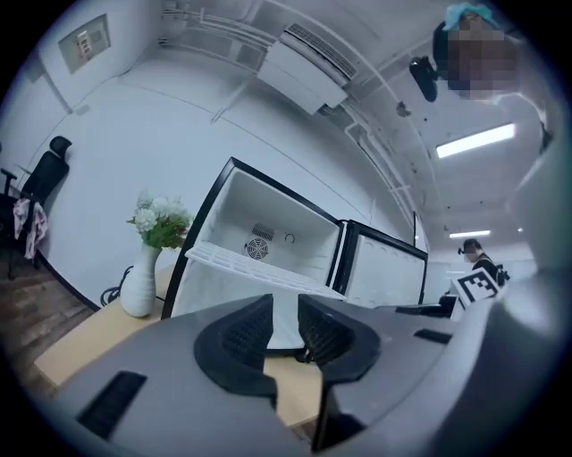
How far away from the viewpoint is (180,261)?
0.23 metres

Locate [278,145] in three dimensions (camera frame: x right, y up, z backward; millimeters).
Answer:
(-76, 909, -1339)

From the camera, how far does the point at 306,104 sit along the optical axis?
131.1 centimetres

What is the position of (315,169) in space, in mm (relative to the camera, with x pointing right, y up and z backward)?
(378, 726, -1563)

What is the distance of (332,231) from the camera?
0.44m

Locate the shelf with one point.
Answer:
[260,271]

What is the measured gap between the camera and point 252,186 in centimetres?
34.3

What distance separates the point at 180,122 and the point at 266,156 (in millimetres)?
909

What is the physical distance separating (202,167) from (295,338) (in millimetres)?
1252

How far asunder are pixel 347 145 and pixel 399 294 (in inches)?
95.81

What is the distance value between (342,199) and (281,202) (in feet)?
5.30

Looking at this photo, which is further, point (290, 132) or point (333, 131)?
point (333, 131)

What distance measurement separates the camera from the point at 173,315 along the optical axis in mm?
206

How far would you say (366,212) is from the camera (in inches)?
79.58

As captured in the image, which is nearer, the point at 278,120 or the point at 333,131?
the point at 278,120

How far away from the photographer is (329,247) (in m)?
0.42

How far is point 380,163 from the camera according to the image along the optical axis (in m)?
1.65

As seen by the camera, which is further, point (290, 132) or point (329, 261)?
point (290, 132)
